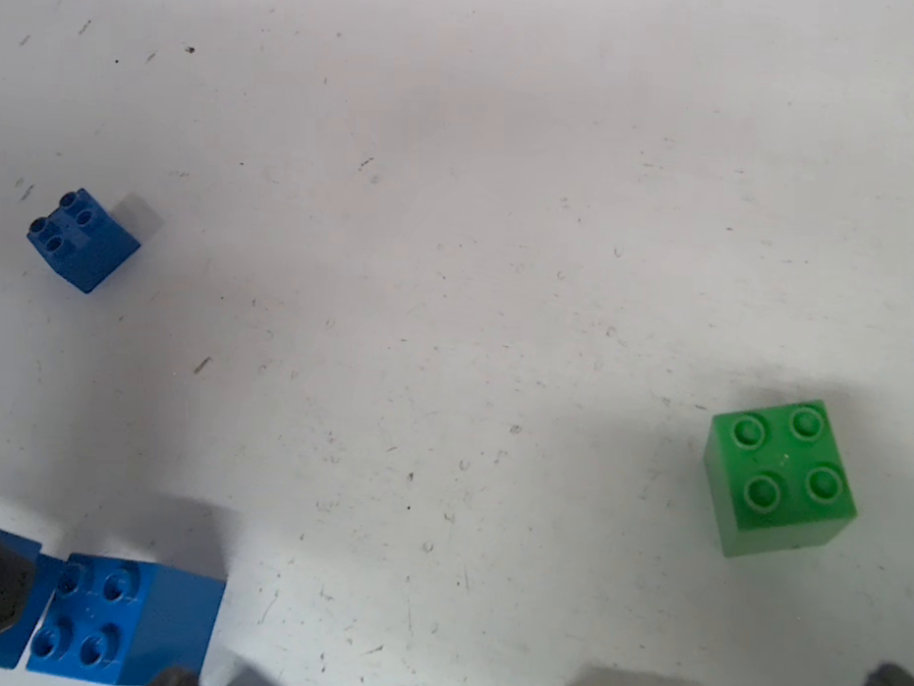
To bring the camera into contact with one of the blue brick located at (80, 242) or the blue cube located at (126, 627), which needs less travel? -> the blue cube
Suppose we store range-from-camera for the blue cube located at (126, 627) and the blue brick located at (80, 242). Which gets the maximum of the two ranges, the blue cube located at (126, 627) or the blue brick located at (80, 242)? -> the blue brick
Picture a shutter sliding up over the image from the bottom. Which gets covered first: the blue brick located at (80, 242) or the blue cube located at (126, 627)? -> the blue cube
